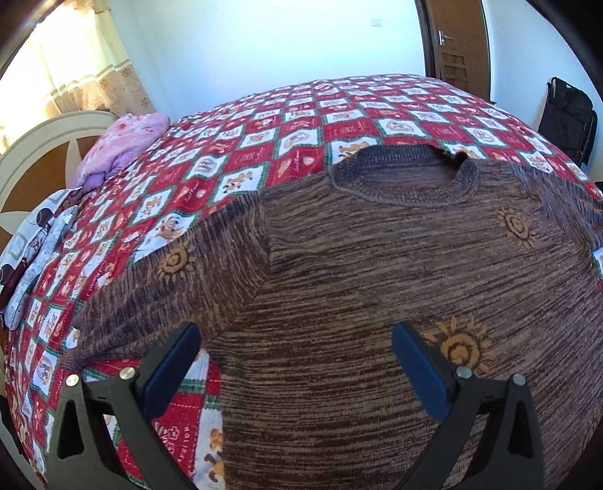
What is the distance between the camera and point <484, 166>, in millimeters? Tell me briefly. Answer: Looks like 213 mm.
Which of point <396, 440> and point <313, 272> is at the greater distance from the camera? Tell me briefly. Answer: I'd go with point <313, 272>.
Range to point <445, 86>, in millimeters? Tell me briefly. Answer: The camera is 544 mm from point <445, 86>.
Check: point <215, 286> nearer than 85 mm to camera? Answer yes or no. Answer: no
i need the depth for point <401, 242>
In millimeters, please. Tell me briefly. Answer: Close to 176 mm.
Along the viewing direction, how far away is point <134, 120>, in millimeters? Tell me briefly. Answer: 871 mm or so.
